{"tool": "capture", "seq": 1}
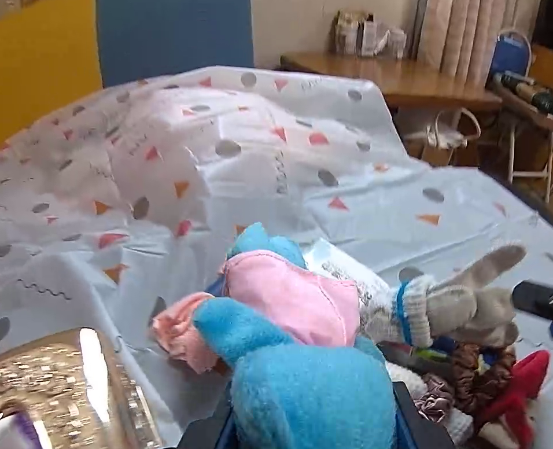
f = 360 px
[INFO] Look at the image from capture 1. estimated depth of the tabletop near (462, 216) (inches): 16.5
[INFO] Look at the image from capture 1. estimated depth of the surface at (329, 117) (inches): 26.9
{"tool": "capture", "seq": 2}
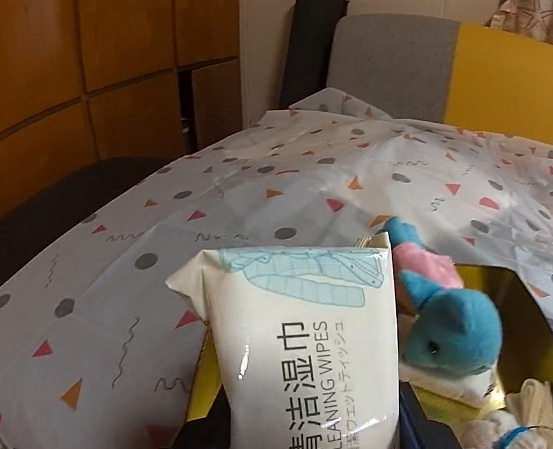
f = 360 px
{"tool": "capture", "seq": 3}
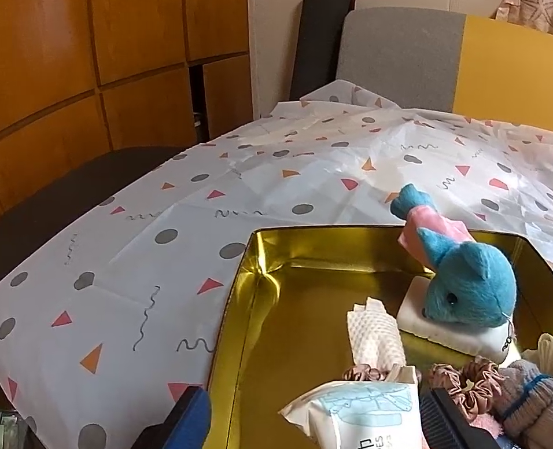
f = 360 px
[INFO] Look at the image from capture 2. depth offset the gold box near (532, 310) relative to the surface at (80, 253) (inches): -8.2
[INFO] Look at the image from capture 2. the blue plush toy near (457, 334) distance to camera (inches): 7.7
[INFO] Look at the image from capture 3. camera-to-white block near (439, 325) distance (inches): 9.7
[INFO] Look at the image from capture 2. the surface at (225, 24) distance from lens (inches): 51.2
